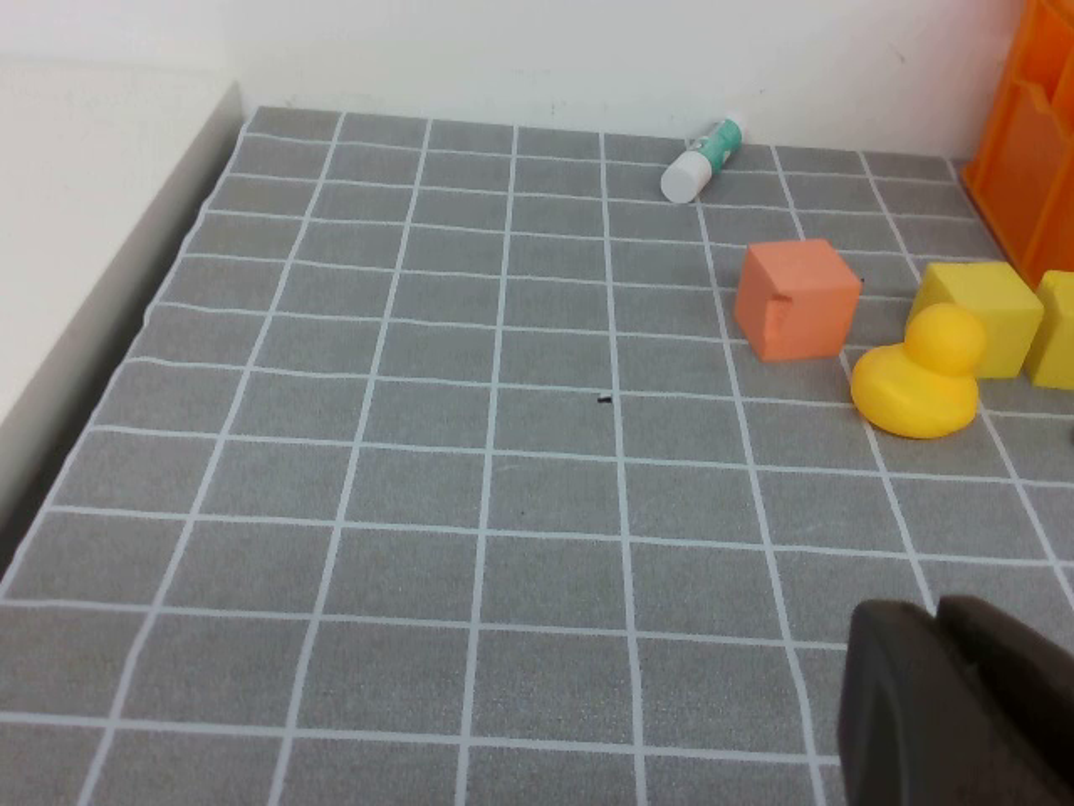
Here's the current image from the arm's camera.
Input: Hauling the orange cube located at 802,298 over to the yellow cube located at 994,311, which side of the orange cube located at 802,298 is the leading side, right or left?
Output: right
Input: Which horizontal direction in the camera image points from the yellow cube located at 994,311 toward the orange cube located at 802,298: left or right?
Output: left
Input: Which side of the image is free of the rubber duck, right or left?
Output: left
